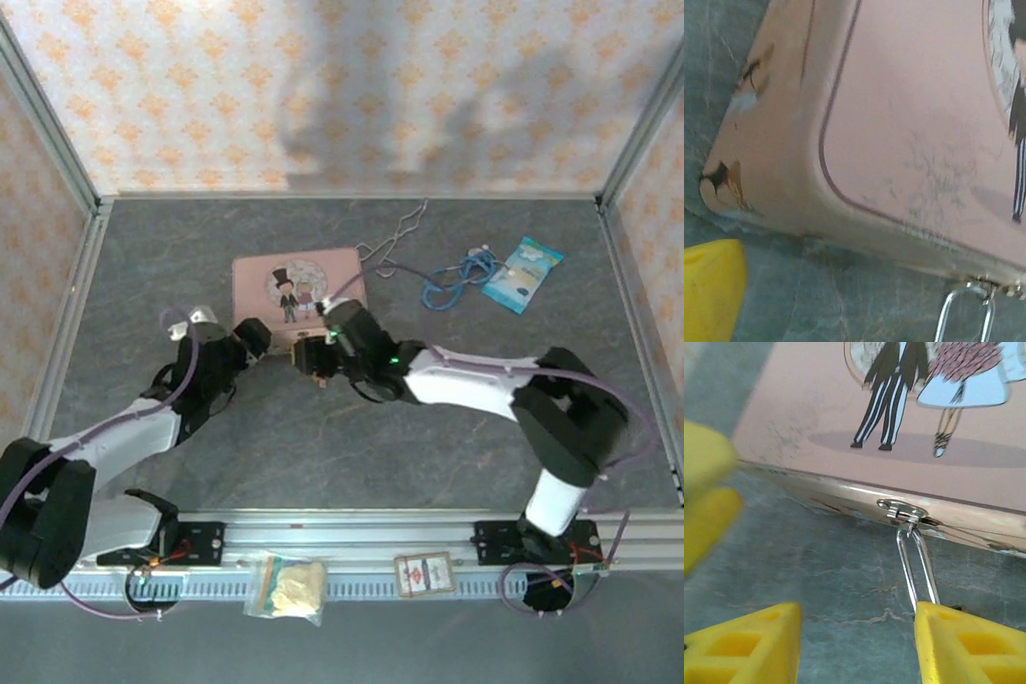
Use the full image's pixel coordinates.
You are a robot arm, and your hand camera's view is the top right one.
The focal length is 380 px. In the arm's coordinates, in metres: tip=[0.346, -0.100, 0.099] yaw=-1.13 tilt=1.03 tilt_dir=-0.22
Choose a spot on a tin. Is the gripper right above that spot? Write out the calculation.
Tin: at (944, 76)
Where the gripper would land: (874, 256)
Error right in the image ≈ 0.031 m
Error up in the image ≈ 0.057 m
Image right, in the arm's axes = (cos(yaw), sin(yaw)) = (cos(-1.13), sin(-1.13)) = (0.427, -0.904)
Image up, in the arm's axes = (-sin(yaw), cos(yaw)) = (0.904, 0.427)
Move = error right · image right + error up · image up = 0.031 · (0.427, -0.904) + 0.057 · (0.904, 0.427) = (0.065, -0.004) m
New position = tip + move = (0.346, -0.100) + (0.065, -0.004) = (0.411, -0.104) m
Distance to move = √(0.065² + (-0.004)²) = 0.065 m
Lined up (within 0.02 m)? 0.065 ≥ 0.02, so no
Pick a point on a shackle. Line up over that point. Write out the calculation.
Shackle: at (964, 319)
Where the gripper would land: (874, 256)
Error right in the image ≈ 0.155 m
Error up in the image ≈ -0.047 m
Image right, in the arm's axes = (cos(yaw), sin(yaw)) = (cos(-1.13), sin(-1.13)) = (0.427, -0.904)
Image up, in the arm's axes = (-sin(yaw), cos(yaw)) = (0.904, 0.427)
Move = error right · image right + error up · image up = 0.155 · (0.427, -0.904) + (-0.047) · (0.904, 0.427) = (0.024, -0.160) m
New position = tip + move = (0.346, -0.100) + (0.024, -0.160) = (0.370, -0.260) m
Distance to move = √(0.024² + (-0.160)²) = 0.162 m
Lined up before the move (within 0.02 m)? 0.162 ≥ 0.02, so no
